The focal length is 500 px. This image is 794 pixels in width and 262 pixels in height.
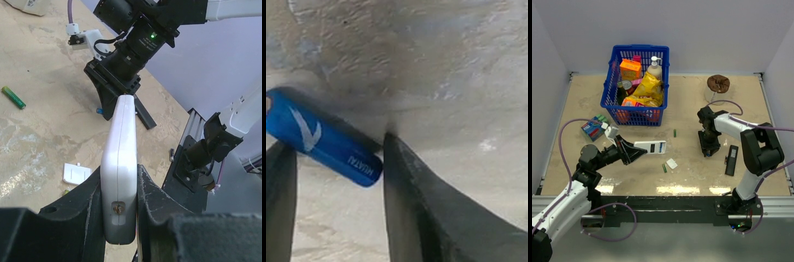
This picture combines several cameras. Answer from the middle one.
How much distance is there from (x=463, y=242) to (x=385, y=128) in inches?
2.81

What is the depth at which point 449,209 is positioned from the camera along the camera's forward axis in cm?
9.3

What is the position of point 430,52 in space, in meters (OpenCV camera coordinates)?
(0.008, -0.019, 0.120)

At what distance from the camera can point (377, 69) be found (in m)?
0.123

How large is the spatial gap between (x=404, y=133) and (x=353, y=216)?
0.178ft

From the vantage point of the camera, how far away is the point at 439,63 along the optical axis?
0.404 feet

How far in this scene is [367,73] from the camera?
0.124m

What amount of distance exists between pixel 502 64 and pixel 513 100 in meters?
0.015

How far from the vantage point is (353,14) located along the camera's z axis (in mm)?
108

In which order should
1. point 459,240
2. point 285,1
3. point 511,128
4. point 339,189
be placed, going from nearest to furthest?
1. point 459,240
2. point 285,1
3. point 511,128
4. point 339,189

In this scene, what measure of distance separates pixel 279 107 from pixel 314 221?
74 millimetres

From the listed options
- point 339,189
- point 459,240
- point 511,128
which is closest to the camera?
point 459,240

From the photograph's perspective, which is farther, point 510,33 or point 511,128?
point 511,128

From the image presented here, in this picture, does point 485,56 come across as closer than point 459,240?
No

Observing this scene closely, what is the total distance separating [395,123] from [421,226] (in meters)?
0.058

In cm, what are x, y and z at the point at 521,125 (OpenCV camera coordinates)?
(3.5, -0.2, 14.7)

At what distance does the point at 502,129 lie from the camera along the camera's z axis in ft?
0.488

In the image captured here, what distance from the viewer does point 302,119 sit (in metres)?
0.129

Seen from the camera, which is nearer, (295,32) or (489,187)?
(295,32)

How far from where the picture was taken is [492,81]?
0.427 feet

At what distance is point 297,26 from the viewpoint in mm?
109

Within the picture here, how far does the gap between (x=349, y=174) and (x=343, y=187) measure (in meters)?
0.024

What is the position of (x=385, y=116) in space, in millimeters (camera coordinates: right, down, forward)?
(-3, -4, 139)
